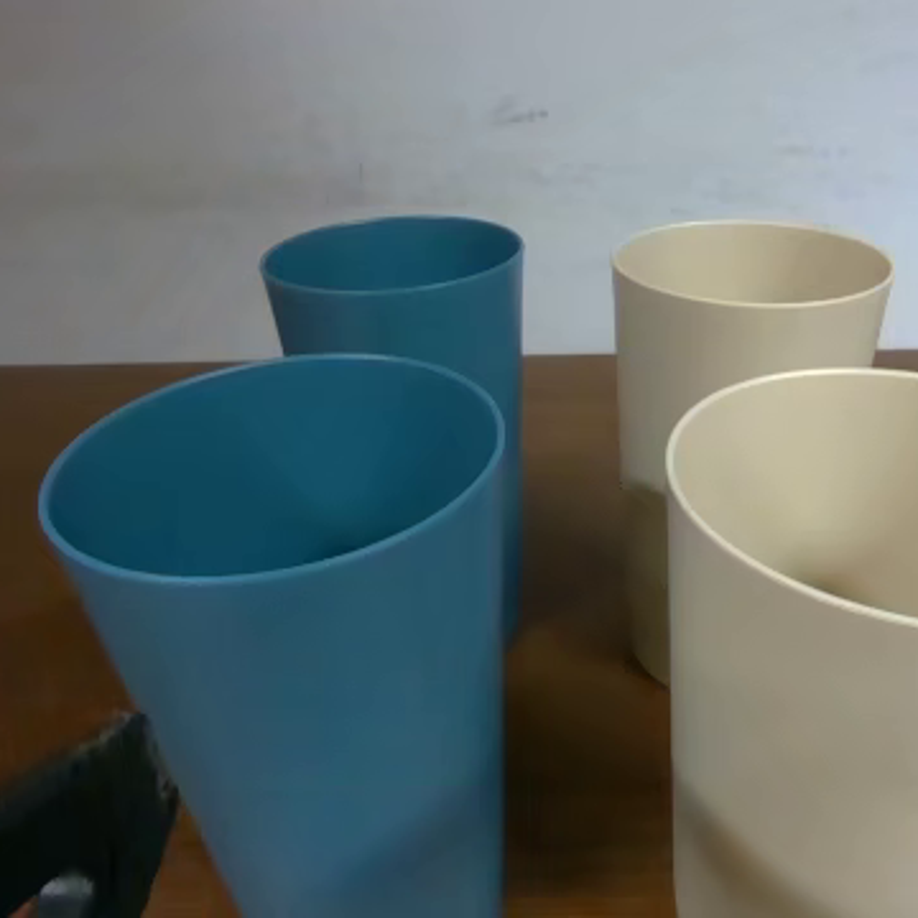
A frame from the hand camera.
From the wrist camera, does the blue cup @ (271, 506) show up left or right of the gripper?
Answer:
I'd say left.
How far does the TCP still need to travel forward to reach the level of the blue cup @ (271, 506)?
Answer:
11.1 cm from the fingertips.
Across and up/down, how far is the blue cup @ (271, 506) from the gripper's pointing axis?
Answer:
Shift 7.5 cm to the left and 3.0 cm down.
